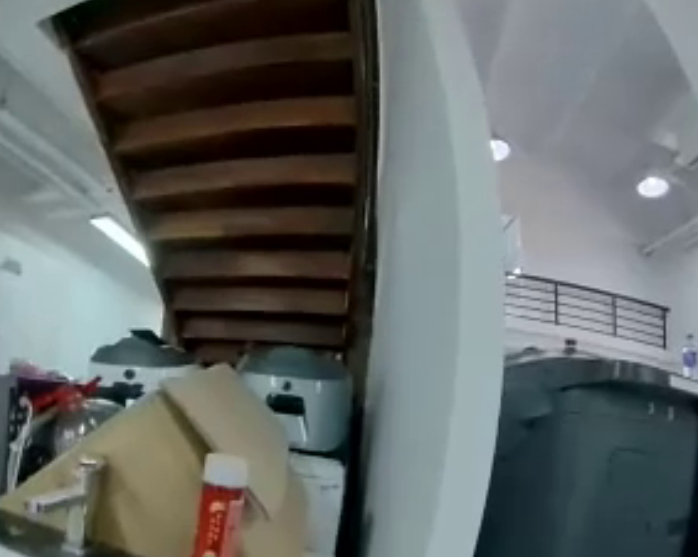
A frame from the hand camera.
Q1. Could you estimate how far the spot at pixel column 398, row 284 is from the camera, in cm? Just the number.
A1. 163.3

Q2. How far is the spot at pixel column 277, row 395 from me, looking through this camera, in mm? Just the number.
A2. 1431

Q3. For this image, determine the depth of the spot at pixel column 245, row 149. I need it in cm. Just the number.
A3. 187.2

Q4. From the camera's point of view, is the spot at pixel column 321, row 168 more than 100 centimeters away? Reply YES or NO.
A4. YES

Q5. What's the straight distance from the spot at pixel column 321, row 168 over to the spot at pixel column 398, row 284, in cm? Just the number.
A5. 68.6

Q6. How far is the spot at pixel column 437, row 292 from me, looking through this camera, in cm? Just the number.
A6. 94.1

